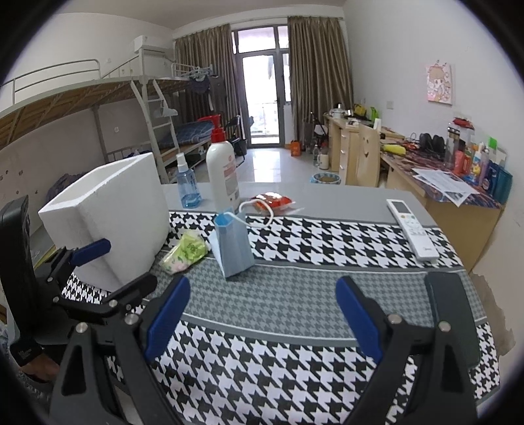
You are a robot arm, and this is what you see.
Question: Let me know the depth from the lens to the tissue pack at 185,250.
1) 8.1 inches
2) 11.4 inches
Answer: 2

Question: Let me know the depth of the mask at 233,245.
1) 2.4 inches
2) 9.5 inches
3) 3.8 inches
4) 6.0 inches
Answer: 2

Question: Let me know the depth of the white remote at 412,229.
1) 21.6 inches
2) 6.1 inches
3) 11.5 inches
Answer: 3

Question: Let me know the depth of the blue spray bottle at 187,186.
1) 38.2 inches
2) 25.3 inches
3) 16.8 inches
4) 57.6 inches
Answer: 3

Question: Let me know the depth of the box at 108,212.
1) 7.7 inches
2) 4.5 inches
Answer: 1

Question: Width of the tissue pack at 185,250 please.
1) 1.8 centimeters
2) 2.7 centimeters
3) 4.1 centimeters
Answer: 3

